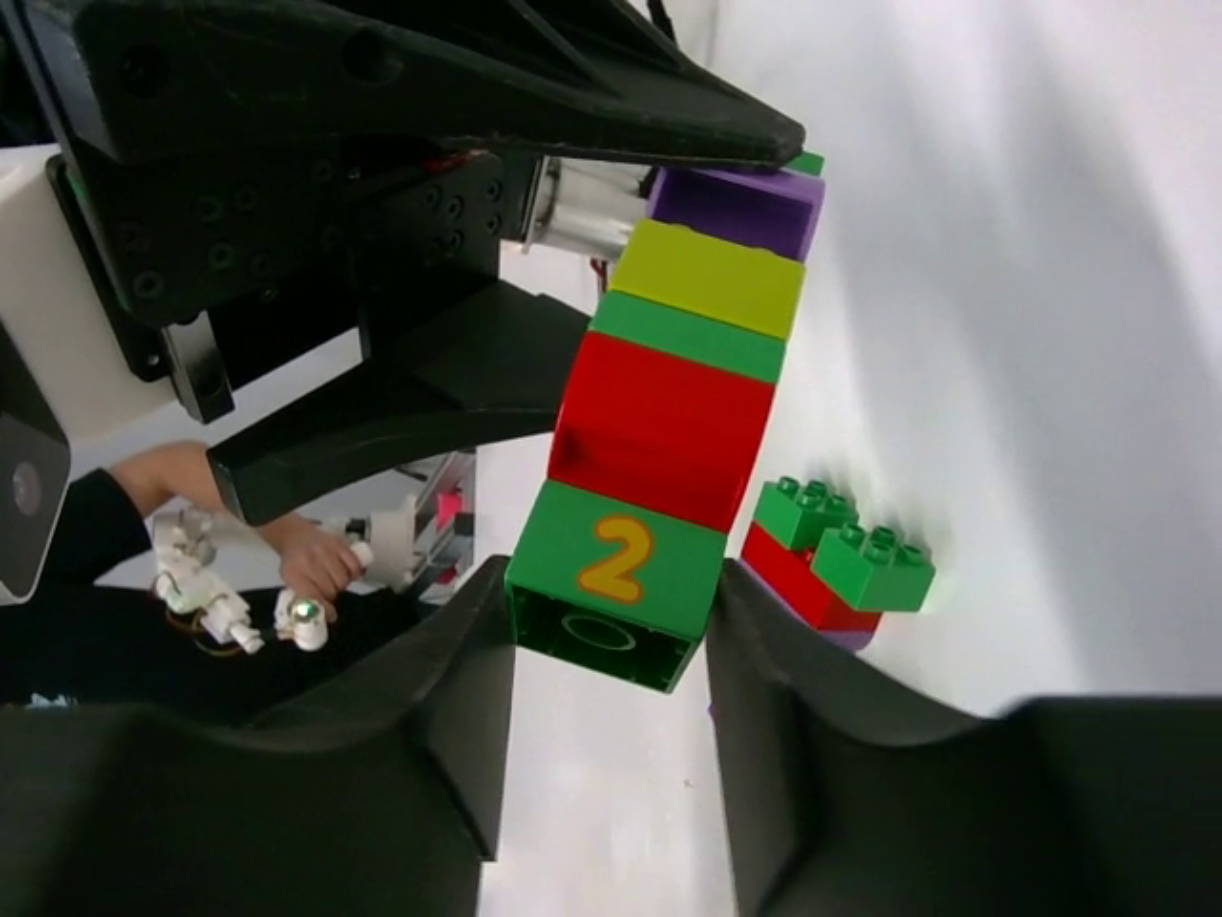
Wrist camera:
To grasp the small green lego at (875,572), what opening width is needed (cm)?
Answer: 4.5
Width of the green brick at (642,639) please. I need it in cm.
Answer: 3.1
Work out whether the small green lego at (875,572) or the dark green lego at (795,514) is the more distant one.
Answer: dark green lego
how far away is the green brick at (642,639) from the camera in this shot
I need it in cm.
Answer: 12.5
